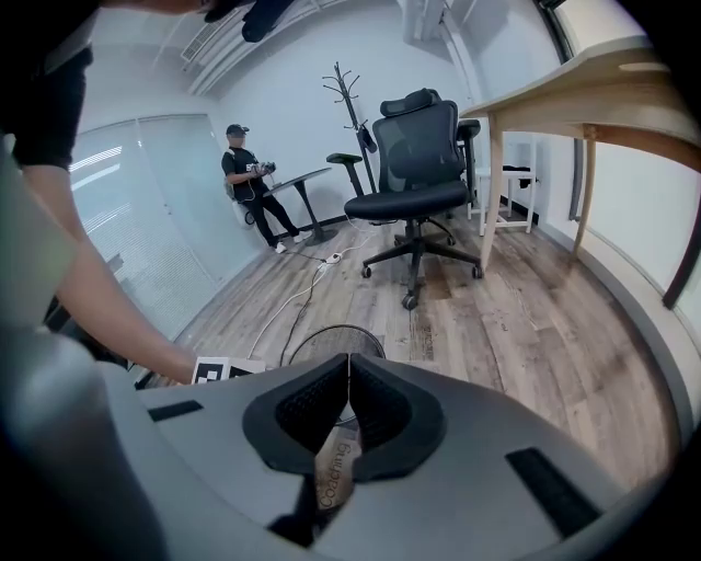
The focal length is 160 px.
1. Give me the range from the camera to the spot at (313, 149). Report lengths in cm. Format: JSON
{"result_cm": 172}
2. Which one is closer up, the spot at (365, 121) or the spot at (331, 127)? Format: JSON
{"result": "spot at (365, 121)"}
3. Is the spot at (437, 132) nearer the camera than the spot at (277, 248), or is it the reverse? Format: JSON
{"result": "spot at (437, 132)"}
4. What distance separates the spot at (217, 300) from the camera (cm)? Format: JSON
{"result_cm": 145}
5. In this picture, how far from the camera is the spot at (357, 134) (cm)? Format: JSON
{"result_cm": 134}
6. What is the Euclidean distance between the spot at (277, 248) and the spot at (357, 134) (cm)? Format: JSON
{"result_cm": 157}
